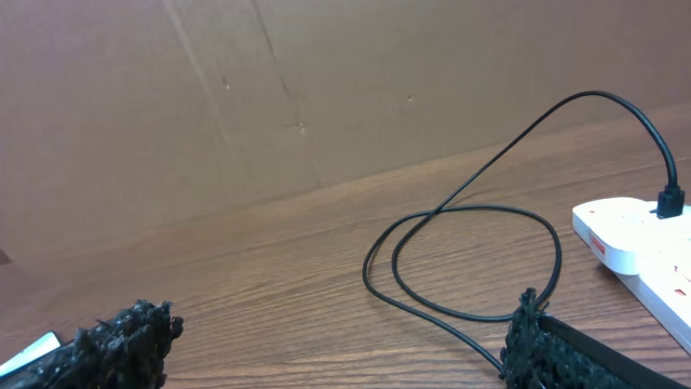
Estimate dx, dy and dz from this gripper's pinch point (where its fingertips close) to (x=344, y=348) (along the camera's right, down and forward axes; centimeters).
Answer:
(0.2, 10.6, 22.3)

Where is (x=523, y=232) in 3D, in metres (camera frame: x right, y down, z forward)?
(0.195, 0.043, 0.376)

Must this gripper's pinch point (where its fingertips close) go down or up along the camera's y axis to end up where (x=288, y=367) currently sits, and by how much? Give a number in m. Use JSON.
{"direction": "down", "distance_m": 0.124}

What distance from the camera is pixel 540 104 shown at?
55.4 cm

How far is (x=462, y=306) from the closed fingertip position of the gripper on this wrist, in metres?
0.257

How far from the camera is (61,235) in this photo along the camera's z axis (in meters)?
0.792

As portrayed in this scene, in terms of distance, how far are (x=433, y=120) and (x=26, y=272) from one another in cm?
91.3

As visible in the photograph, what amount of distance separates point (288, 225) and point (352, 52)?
293mm

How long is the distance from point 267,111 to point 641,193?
53.2 cm

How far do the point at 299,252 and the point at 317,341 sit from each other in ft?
0.546

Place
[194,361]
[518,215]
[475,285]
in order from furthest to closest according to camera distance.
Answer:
[518,215] → [194,361] → [475,285]

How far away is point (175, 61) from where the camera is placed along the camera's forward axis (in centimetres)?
59.3

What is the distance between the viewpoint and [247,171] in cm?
66.7

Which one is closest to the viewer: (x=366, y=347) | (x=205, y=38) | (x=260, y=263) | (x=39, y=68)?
(x=366, y=347)

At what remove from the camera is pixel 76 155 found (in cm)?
69.5

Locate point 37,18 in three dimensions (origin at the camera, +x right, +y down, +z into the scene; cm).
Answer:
(-51.7, -29.4, 58.9)

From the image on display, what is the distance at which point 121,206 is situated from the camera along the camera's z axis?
29.03 inches

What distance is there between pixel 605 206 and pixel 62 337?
2.247 ft

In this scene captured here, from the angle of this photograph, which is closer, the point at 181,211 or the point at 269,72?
the point at 269,72

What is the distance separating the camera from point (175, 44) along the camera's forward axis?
1.909ft

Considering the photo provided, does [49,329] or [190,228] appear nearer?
[49,329]

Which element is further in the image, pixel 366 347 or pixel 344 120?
pixel 344 120

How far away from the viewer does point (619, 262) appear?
0.860 feet

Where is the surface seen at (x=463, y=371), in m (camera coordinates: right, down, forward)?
(0.092, 0.135, 0.263)

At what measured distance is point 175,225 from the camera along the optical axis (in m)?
0.731

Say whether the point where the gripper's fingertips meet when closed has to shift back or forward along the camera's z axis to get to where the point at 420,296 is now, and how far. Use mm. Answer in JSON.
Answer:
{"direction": "forward", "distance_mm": 246}

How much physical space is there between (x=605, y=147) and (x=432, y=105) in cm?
24.8
